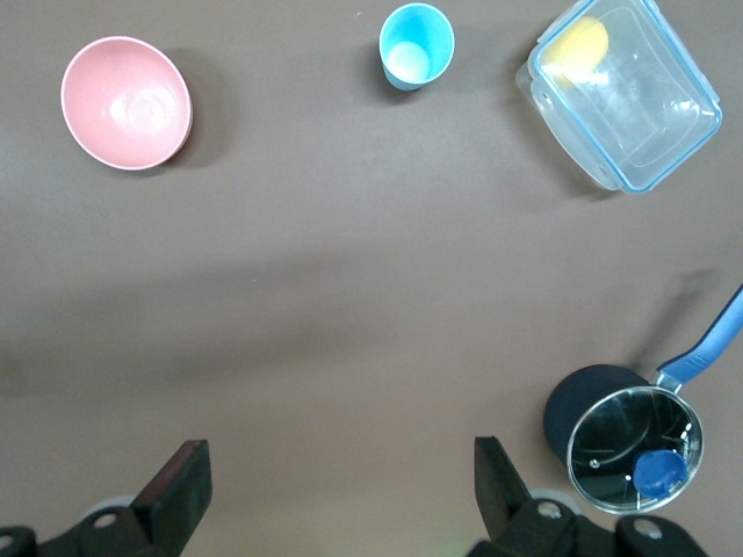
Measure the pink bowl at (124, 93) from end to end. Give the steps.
Real size ≈ 13.5 cm
Edge pixels: (70, 131), (180, 76)
Size in the image = sqrt((180 - 70)^2 + (131 - 76)^2) = 123 px
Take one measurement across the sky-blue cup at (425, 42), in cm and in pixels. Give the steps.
Real size ≈ 8.3 cm
Edge pixels: (381, 54), (453, 36)
Size in the image = sqrt((453 - 381)^2 + (54 - 36)^2) = 74 px
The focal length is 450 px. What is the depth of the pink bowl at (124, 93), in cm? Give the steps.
Depth = focal length * real size / size in the image = 450 * 13.5 / 123 = 49.4 cm
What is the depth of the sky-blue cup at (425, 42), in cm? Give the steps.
Depth = focal length * real size / size in the image = 450 * 8.3 / 74 = 50.5 cm
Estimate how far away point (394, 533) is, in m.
0.65
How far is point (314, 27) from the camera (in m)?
0.52
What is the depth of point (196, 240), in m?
0.56
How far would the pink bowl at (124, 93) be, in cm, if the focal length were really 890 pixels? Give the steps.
Depth = focal length * real size / size in the image = 890 * 13.5 / 123 = 97.7 cm
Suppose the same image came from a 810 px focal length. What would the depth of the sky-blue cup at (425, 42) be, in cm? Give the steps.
Depth = focal length * real size / size in the image = 810 * 8.3 / 74 = 90.9 cm
